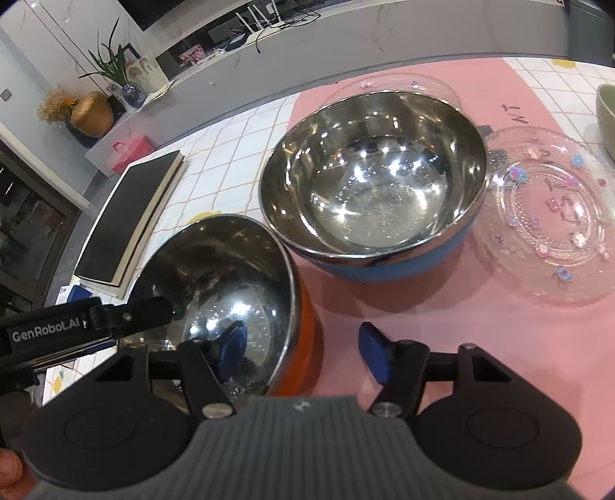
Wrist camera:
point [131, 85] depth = 127.7 centimeters
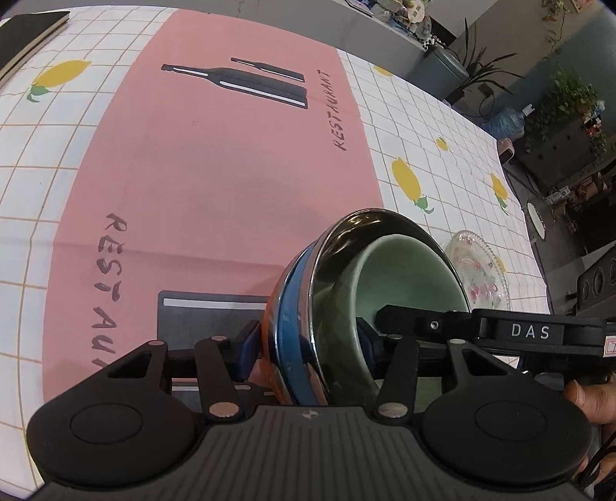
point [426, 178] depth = 37.7 centimeters
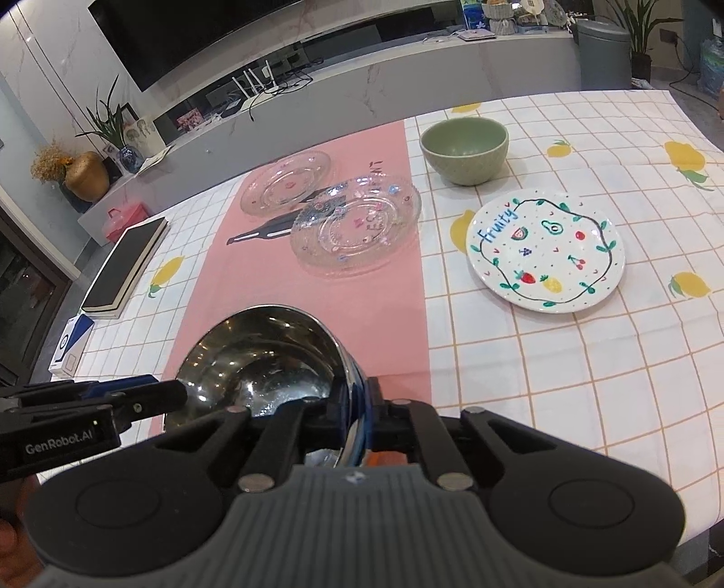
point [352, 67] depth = 121.4 centimeters
